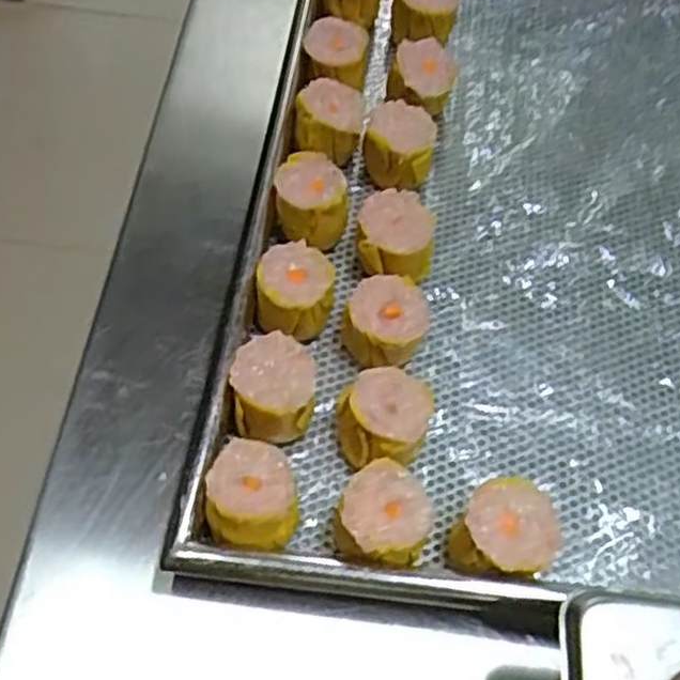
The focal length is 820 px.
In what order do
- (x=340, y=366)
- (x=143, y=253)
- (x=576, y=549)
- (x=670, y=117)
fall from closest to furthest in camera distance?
(x=576, y=549) < (x=340, y=366) < (x=143, y=253) < (x=670, y=117)

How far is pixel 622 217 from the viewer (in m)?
0.43

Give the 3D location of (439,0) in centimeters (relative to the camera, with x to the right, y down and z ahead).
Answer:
(5.7, -19.5, 46.9)

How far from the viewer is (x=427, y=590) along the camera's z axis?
0.982ft

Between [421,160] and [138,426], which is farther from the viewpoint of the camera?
[421,160]

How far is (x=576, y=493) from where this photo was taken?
0.35 meters

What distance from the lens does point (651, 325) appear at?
0.40 metres

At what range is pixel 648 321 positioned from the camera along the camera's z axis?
0.40 metres

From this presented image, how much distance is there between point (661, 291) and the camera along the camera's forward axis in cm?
41.0

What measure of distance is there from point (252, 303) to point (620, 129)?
0.803 feet

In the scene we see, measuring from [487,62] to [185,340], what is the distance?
0.25m

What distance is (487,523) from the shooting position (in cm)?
29.8

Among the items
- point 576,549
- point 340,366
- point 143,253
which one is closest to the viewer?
point 576,549

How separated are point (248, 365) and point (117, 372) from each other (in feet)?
0.23

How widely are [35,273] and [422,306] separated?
4.888ft

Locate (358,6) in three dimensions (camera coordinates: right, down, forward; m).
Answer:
(0.011, -0.193, 0.474)

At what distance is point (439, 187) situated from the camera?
1.406ft

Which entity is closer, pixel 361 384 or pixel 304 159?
pixel 361 384

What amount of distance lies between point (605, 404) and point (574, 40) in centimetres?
24.4

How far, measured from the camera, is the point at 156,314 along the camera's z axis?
38.6 centimetres

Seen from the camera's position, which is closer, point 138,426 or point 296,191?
point 138,426

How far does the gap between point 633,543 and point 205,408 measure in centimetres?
18.2

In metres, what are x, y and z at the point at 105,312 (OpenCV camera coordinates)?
(-0.110, -0.013, 0.386)
